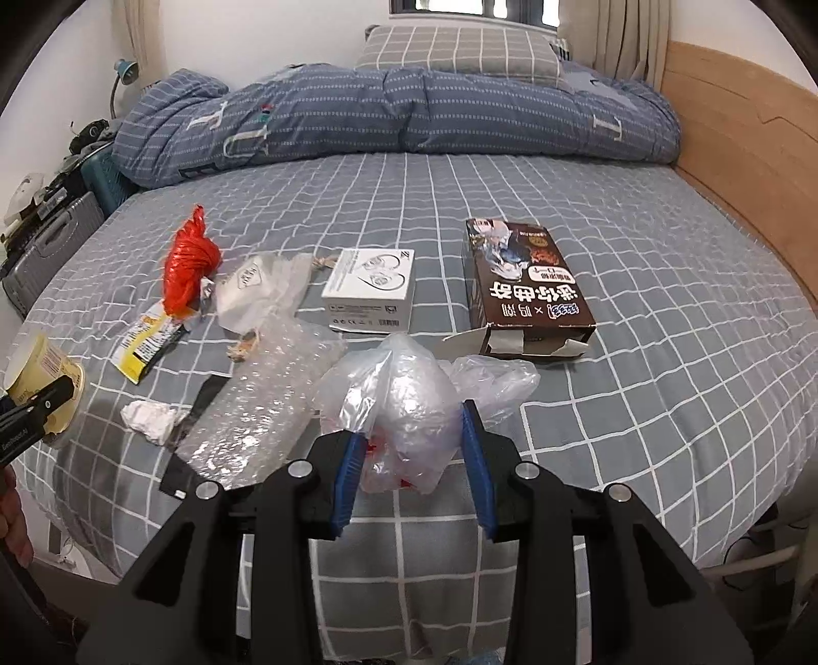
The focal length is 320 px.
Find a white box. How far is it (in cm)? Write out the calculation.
Pixel: (371, 292)
Endpoints: (323, 288), (413, 292)
Apparent size = √((413 − 323)² + (292 − 288)²) = 90 px
Real size ≈ 7.5 cm
Depth = focal length × real size / apparent size = 320 × 7.5 / 90 = 26.7 cm
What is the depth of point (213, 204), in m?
0.536
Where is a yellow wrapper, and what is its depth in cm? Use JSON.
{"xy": [146, 346], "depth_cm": 24.4}
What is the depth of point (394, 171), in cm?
59.6
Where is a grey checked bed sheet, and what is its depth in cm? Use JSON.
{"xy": [639, 358], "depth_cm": 24.7}
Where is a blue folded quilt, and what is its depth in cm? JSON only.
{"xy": [399, 113], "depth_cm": 59.6}
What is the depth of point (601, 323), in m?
0.280
